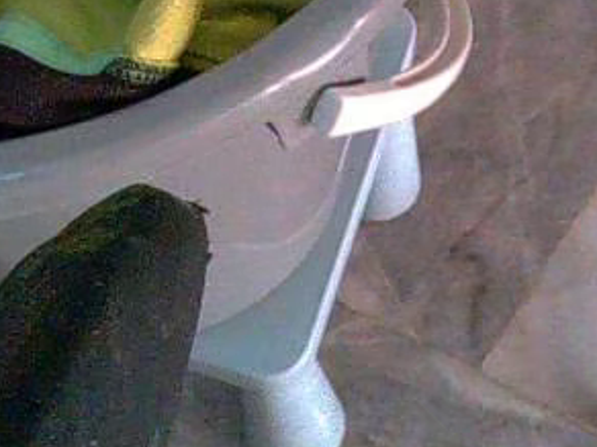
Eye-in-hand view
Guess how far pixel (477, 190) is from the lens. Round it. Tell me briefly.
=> Looks like 34 inches.
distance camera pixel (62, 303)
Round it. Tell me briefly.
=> I'd estimate 3 inches.
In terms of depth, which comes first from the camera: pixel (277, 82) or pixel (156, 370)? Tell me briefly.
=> Going with pixel (156, 370).
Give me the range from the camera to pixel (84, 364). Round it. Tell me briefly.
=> That's 3 inches.
